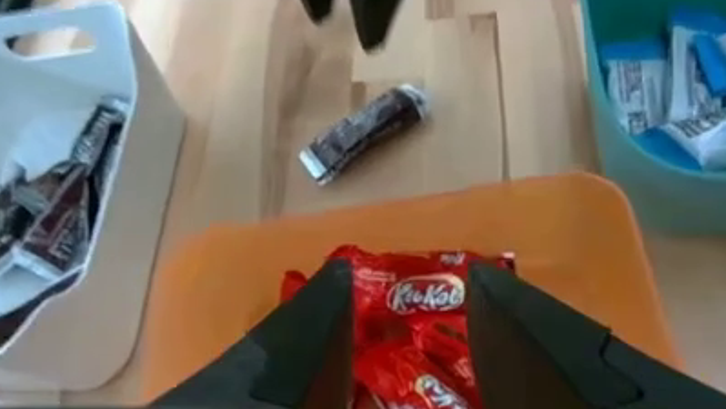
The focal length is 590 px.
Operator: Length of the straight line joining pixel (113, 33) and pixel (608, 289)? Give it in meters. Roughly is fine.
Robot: ~0.28 meters
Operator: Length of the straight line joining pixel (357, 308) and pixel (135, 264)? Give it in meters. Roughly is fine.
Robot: ~0.12 meters
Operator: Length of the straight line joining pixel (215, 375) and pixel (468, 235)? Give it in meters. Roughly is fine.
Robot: ~0.20 meters
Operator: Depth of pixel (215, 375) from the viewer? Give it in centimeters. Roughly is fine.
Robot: ~7 centimeters
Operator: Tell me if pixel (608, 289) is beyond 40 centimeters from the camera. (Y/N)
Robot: N
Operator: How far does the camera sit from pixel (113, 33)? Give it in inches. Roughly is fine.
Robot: ~13 inches
